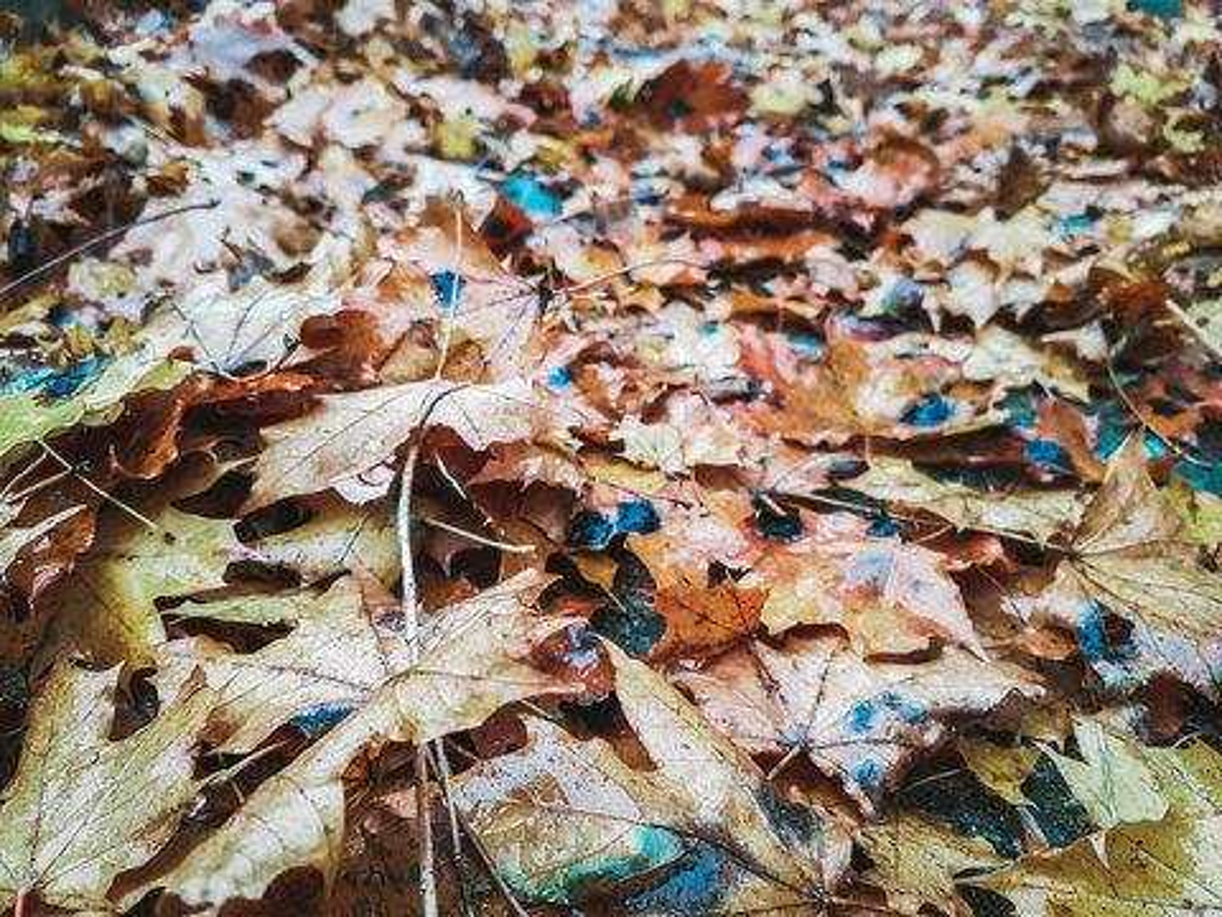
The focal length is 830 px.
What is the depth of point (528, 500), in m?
0.302
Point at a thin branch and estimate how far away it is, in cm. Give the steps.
Position in the image: (103, 492)
Endpoints: (39, 444), (171, 538)
Apparent size = √((171 - 39)² + (538 - 444)²) = 162 px
Actual size ≈ 5.2 cm
Distance from the camera = focal length · actual size / apparent size = 830 · 5.2 / 162 = 26.6 cm
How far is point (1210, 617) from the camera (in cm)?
26.8
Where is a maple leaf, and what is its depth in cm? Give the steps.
Position in the image: (846, 706)
Endpoints: (675, 681), (1034, 696)
Apparent size = √((1034 - 675)² + (696 - 681)²) = 359 px
Actual size ≈ 10.8 cm
Distance from the camera = focal length · actual size / apparent size = 830 · 10.8 / 359 = 25.0 cm
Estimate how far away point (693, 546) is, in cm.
30.6
